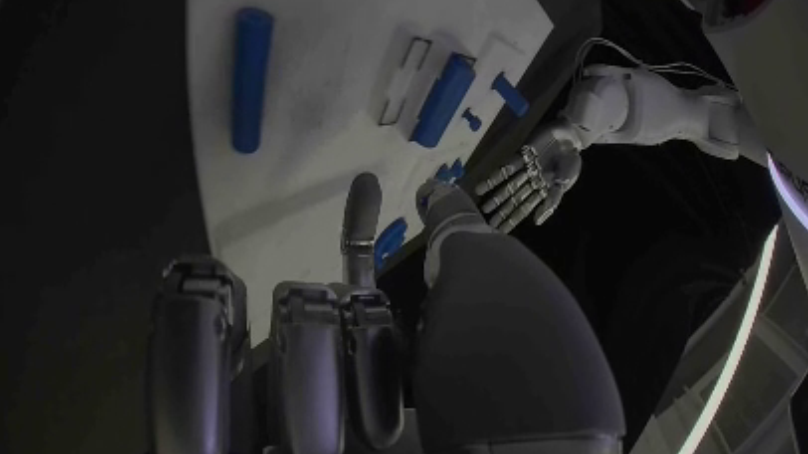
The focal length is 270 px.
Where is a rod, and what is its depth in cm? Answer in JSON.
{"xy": [251, 76], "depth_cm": 8.1}
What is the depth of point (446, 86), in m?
0.16
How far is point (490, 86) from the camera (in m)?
0.26
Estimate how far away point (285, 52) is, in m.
0.10
